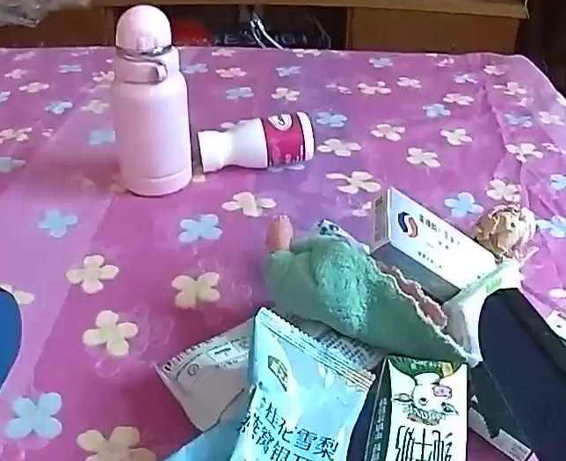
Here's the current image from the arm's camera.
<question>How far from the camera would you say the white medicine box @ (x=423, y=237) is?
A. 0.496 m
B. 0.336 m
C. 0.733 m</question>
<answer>B</answer>
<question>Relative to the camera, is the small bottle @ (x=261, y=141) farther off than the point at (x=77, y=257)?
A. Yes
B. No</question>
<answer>A</answer>
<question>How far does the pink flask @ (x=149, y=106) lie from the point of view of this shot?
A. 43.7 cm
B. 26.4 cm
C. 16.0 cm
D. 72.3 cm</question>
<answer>A</answer>
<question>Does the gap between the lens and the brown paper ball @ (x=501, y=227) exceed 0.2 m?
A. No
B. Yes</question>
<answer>B</answer>
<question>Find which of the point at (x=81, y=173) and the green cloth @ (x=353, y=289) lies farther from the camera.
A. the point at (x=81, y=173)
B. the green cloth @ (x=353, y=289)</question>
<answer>A</answer>
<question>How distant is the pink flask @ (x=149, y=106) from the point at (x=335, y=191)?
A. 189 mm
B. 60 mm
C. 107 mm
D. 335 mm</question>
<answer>A</answer>
